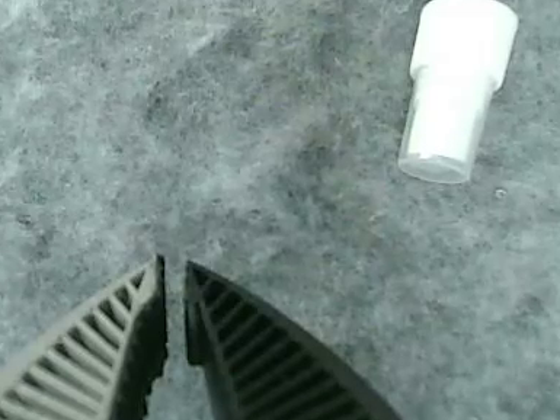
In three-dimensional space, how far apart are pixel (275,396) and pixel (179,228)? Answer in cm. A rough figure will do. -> 6 cm
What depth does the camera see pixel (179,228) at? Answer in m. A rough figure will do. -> 0.15 m
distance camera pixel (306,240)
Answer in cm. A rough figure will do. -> 15 cm
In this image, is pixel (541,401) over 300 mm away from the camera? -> no
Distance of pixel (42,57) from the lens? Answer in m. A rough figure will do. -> 0.16 m
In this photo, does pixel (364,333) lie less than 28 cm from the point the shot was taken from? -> yes
